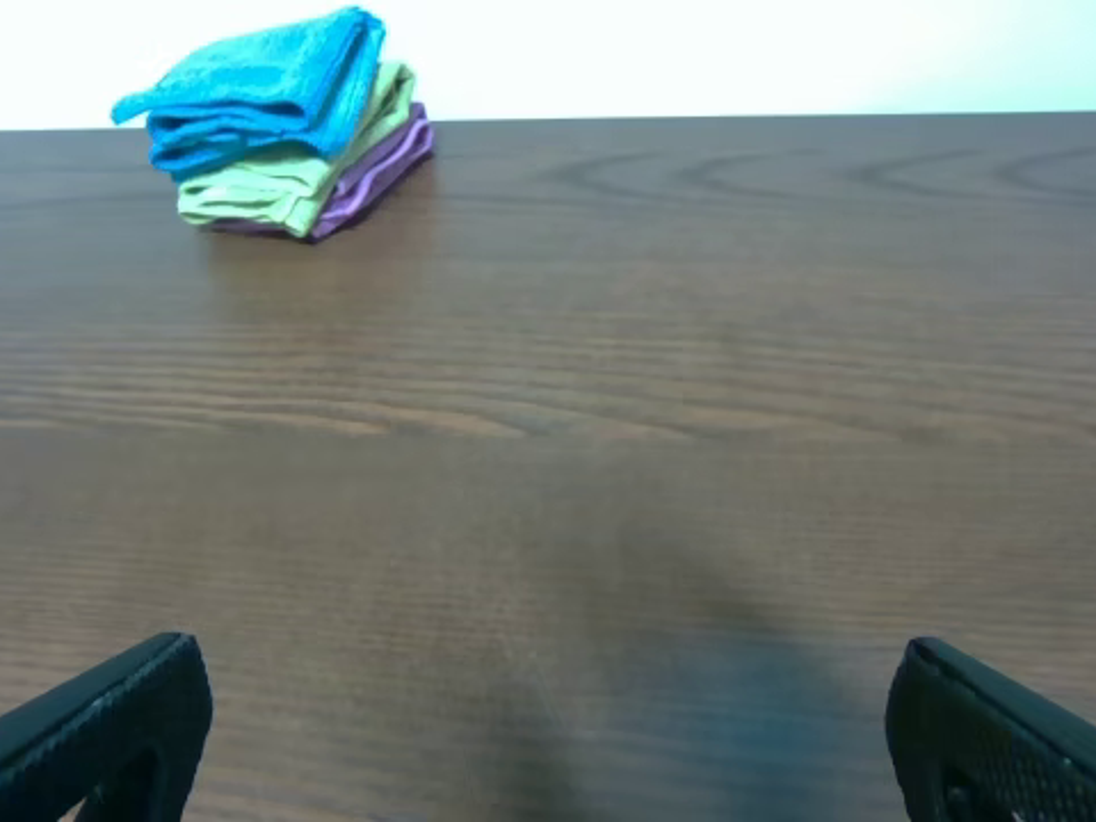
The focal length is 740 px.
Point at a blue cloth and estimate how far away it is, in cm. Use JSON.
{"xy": [270, 87], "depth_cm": 41.0}
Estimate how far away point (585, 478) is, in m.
0.31
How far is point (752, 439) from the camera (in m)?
0.32
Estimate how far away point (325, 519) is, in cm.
29.7
